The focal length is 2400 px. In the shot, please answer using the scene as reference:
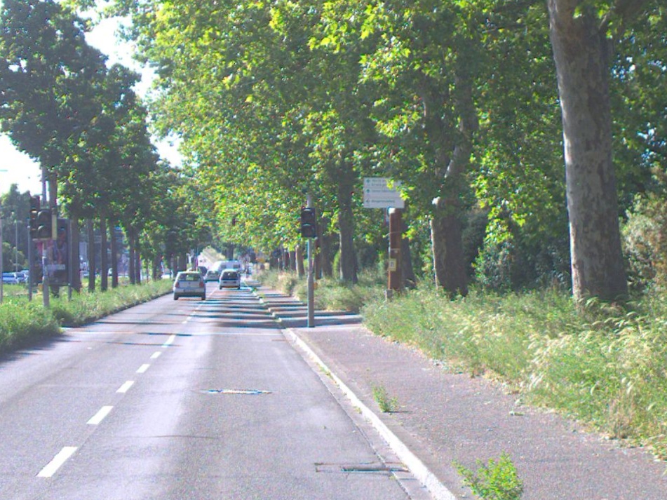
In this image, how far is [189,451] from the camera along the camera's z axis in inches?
812

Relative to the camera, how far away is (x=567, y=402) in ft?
76.4

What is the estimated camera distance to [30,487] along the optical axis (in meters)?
17.3

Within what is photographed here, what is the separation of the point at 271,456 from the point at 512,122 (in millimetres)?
32152

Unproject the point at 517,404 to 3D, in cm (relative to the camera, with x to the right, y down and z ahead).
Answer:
(195, 162, 2548)

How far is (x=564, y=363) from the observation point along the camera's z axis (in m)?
23.3

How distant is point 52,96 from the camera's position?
73.6 m

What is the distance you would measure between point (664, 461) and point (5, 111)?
190 ft

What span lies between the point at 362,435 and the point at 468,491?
670 centimetres

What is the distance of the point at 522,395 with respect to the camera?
26.8m

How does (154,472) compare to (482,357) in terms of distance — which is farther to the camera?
(482,357)

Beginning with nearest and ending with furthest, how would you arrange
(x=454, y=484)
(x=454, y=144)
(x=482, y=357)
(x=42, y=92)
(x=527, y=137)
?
(x=454, y=484)
(x=482, y=357)
(x=454, y=144)
(x=527, y=137)
(x=42, y=92)

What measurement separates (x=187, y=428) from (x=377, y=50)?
63.4ft

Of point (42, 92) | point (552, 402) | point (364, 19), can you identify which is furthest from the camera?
point (42, 92)

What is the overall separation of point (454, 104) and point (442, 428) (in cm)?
2053

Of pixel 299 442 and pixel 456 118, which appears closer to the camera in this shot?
pixel 299 442

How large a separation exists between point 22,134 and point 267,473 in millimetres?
54687

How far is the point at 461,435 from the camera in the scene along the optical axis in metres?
21.3

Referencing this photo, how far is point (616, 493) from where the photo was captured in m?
15.9

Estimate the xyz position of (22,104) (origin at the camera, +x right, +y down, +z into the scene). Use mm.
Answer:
(-9539, -4428, 73407)

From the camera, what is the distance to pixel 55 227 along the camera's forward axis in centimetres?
6081

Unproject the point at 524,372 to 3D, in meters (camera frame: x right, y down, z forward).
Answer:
(2.27, 1.44, 28.54)

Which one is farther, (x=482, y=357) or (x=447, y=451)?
(x=482, y=357)
